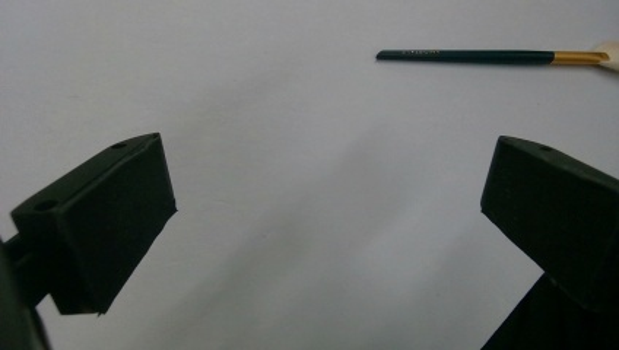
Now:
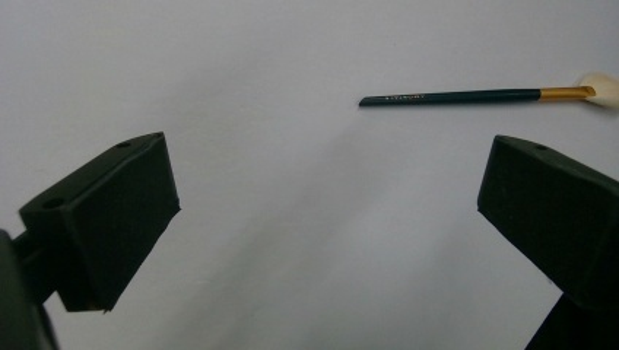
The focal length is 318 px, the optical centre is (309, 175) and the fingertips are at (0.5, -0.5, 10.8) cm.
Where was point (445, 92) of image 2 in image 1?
[460, 50]
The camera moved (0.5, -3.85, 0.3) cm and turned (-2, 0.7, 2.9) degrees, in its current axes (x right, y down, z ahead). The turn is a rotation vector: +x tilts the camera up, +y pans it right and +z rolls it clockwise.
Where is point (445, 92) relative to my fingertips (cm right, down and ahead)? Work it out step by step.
Match in image 1: (460, 50)
Lens distortion: small
Without the rotation = (460, 50) rotated by (2, -0.7, -2.9) degrees = (451, 30)
Disparity in y = 30 - 92 = -62 px
Pixels from centre = 30 - 175 = -145 px
Depth = (focal length * move down - pixels from centre * move ahead) / disparity = (318 * (-3.85) - (-145) * 0.3) / (-62) = (-1224.3 - (-43.5)) / (-62) = -1180.8 / (-62) = 19.0 cm
Right of the camera = (x - centre x) * depth / focal length = (445 - 309) * 19.0 / 318 = 8.1 cm
Down from the camera = (y - centre y) * depth / focal length = (92 - 175) * 19.0 / 318 = -5.0 cm
Offset = (right, down, depth) - fingertips = (8.1, -5.0, 19.0) - (0.5, -0.5, 10.8) = (7.6, -4.5, 8.2) cm
Would the fingertips close on that exact spot? no
